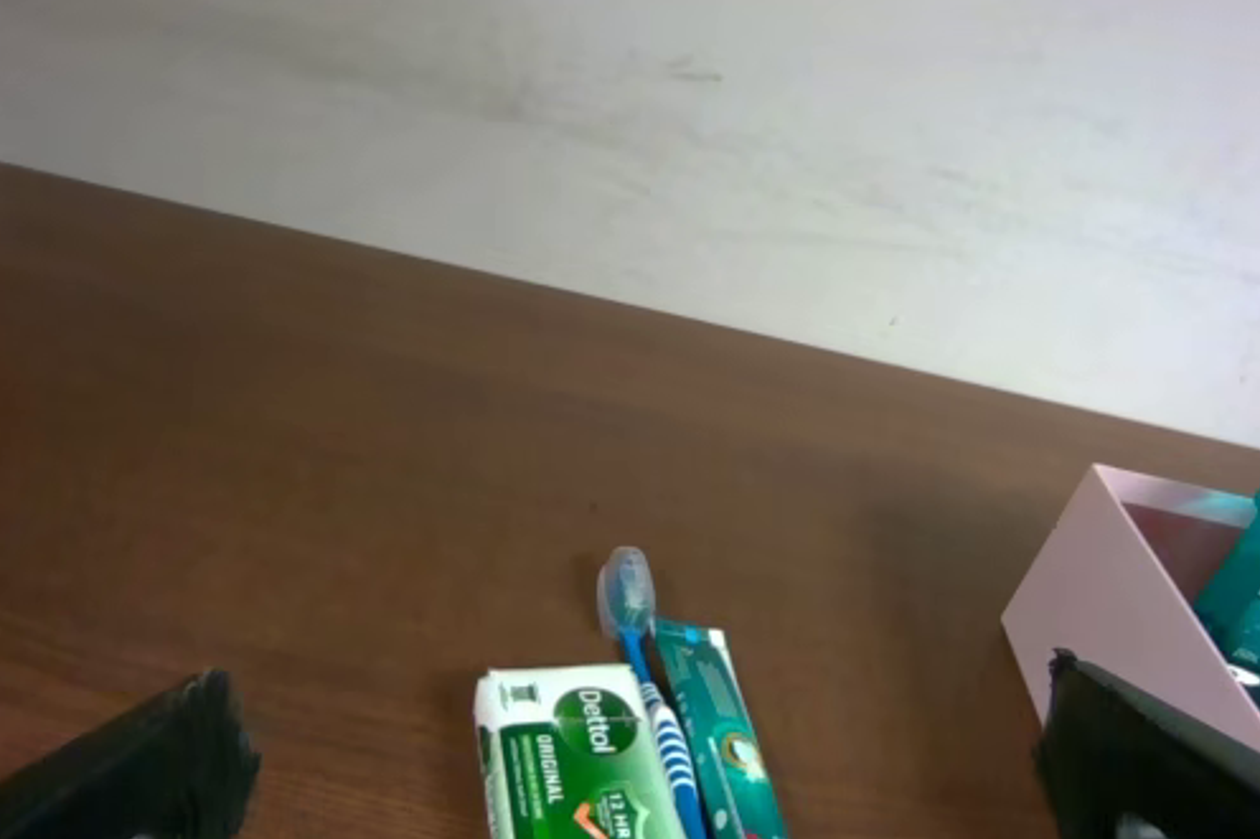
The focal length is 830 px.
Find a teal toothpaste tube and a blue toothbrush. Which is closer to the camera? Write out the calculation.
Teal toothpaste tube: at (737, 794), depth: about 26.4 cm
Blue toothbrush: at (626, 596), depth: about 33.0 cm
Comparison: 26.4 < 33.0
Closer to the camera: teal toothpaste tube
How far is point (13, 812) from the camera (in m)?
0.063
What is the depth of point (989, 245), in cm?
57.9
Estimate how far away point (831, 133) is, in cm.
55.3
